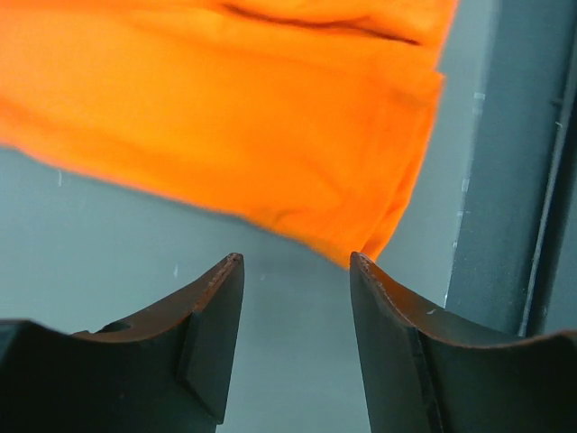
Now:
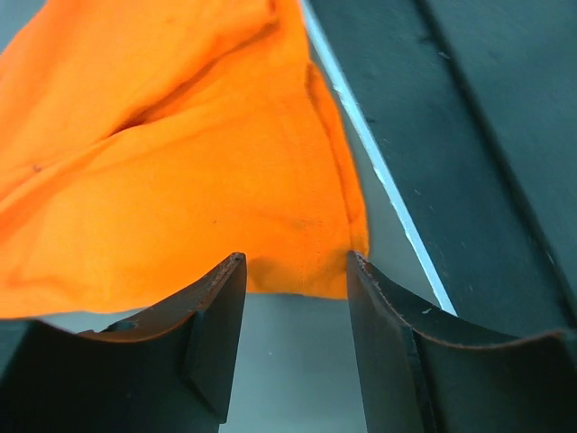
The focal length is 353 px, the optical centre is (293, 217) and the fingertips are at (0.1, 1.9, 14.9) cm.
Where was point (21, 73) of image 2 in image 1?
out of view
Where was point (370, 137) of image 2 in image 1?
[470, 152]
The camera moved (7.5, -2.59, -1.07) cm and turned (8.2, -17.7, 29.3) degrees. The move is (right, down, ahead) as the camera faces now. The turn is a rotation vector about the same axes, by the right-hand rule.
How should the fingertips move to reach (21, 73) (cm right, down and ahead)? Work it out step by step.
In image 1: out of view, so can't triangulate
Depth by eye ≈ 21.3 cm
Right of the camera ≈ -16.6 cm
Down from the camera ≈ -8.8 cm
From the fingertips = (right, down, depth) - fingertips = (-16.6, -8.8, 21.3) - (0.1, 1.9, 14.9) = (-16.7, -10.7, 6.4) cm
Between the fingers? no
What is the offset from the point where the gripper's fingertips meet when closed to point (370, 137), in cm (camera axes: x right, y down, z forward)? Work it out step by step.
In image 1: (470, 152)
Lens distortion: small
Corrected for the turn = (470, 152) rotated by (-8.2, 17.7, -29.3) degrees = (564, 71)
Shift in x = 564 - 370 = 194 px
Pixels from centre = 564 - 293 = 271 px
Depth = (focal length × move right - pixels from centre × move ahead) / shift = (353 × 7.5 - 271 × (-1.07)) / 194 = (2647.5 - (-289.97)) / 194 = 2937.47 / 194 = 15.1 cm
Right of the camera = (x - centre x) × depth / focal length = (370 - 293) × 15.1 / 353 = 3.3 cm
Down from the camera = (y - centre y) × depth / focal length = (137 - 217) × 15.1 / 353 = -3.4 cm
From the fingertips = (right, down, depth) - fingertips = (3.3, -3.4, 15.1) - (0.1, 1.9, 14.9) = (3.2, -5.3, 0.2) cm
Between the fingers? no
